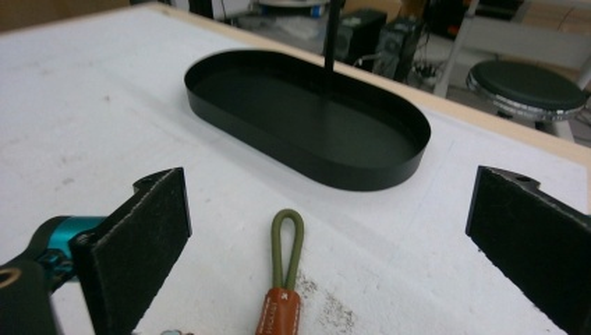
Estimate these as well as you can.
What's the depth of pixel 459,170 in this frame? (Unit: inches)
12.1 inches
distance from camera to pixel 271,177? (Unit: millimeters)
284 millimeters
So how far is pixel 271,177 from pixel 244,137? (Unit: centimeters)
5.8 centimeters
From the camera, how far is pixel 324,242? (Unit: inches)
9.3 inches
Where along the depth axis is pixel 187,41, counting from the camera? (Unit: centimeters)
51.7 centimeters
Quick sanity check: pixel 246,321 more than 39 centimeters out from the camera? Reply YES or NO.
NO
